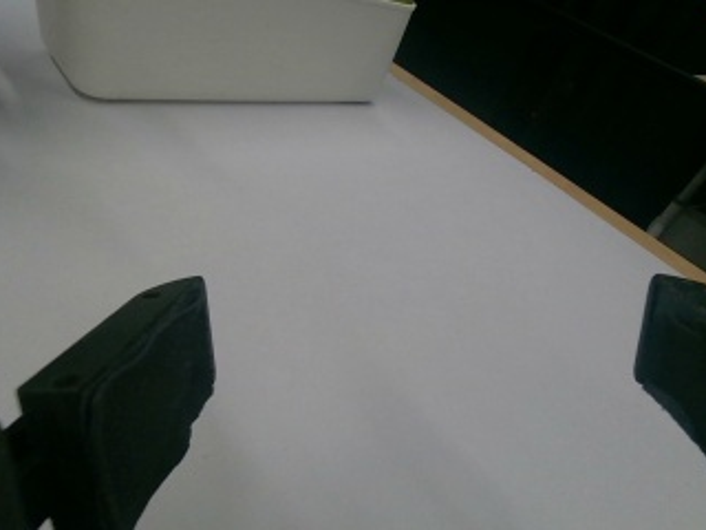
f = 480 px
Input: Out of point (407, 102) and the bin @ (223, 51), which is closer in?
Output: The bin @ (223, 51)
Input: Looking at this photo, is point (137, 202) or point (241, 166) farther from where the picture was taken?
Output: Point (241, 166)
Input: From where the camera is, is point (482, 442) the more distant one compared to point (113, 133)?
Output: No
Input: How much more depth does point (404, 244) have than point (294, 308)?
Output: 7.0cm
Input: Please give distance of point (407, 102) from the bin @ (223, 51).
Output: 22.3cm
